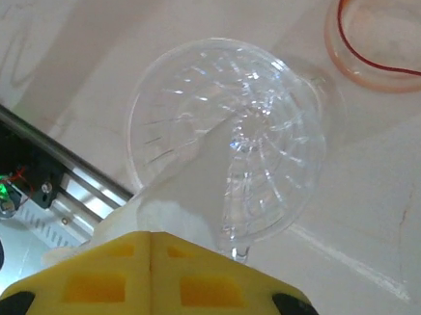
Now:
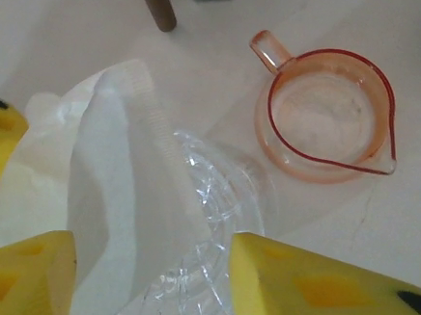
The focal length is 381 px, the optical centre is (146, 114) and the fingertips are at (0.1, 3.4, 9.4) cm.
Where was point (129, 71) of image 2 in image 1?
out of view
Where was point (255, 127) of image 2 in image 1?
[325, 38]
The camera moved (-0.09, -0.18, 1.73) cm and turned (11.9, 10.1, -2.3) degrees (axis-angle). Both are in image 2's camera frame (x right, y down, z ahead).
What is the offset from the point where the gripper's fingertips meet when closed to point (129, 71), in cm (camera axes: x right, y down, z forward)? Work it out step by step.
Match in image 1: out of view, so can't triangulate
Depth by eye ~ 15.3 cm
Right of the camera = (x - centre x) * depth / focal length = (129 - 146) * 15.3 / 381 = -0.7 cm
Down from the camera = (y - centre y) * depth / focal length = (71 - 114) * 15.3 / 381 = -1.7 cm
From the fingertips = (right, down, depth) - fingertips = (-0.7, -1.7, 15.3) - (0.1, 3.4, 9.4) = (-0.8, -5.1, 5.9) cm
Would closing now pinch that exact spot? no
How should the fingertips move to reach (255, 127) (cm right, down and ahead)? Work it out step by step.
Match in image 1: (325, 38)
Lens distortion: small
Without the rotation = (325, 38) rotated by (-11.9, -10.1, 2.3) degrees = (247, 126)
Disparity in x = 247 - 255 = -8 px, too small to triangulate
Depth by eye ~ 33.9 cm
Right of the camera = (x - centre x) * depth / focal length = (255 - 146) * 33.9 / 381 = 9.7 cm
Down from the camera = (y - centre y) * depth / focal length = (127 - 114) * 33.9 / 381 = 1.2 cm
From the fingertips = (right, down, depth) - fingertips = (9.7, 1.2, 33.9) - (0.1, 3.4, 9.4) = (9.6, -2.2, 24.5) cm
Would closing now pinch that exact spot? no
